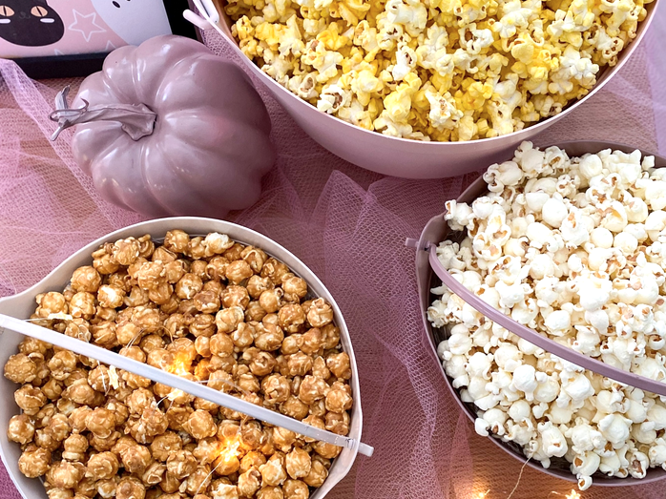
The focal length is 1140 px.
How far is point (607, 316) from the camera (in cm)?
58.8
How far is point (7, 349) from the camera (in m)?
0.617
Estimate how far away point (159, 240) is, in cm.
64.7
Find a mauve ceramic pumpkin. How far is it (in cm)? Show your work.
Location: (171, 131)
Edge pixels: (62, 98), (270, 165)
Size in pixels = sqrt((270 - 62)**2 + (165 - 98)**2) = 219 px
Actual size ~ 12.4 cm
Distance from the camera = focal length * actual size / size in pixels = 1140 * 12.4 / 219 = 64.5 cm
